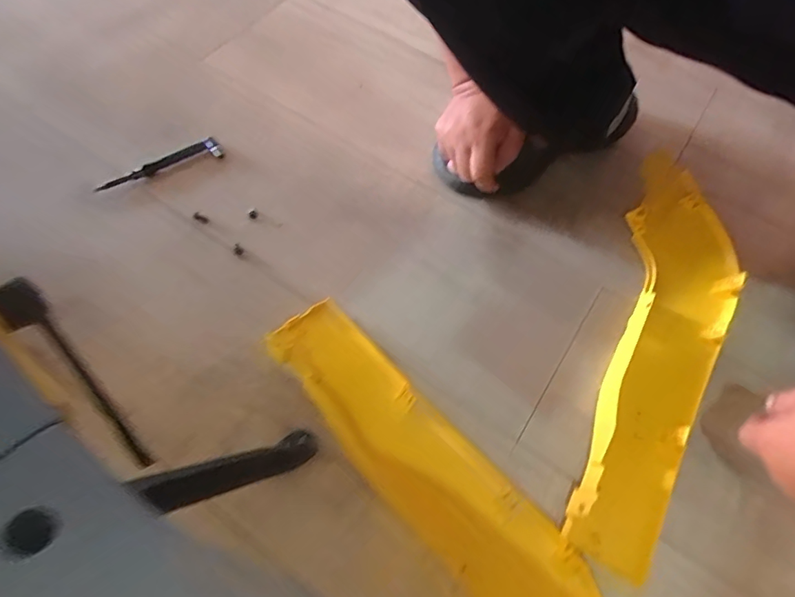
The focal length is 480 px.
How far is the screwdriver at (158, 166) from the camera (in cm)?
55.7
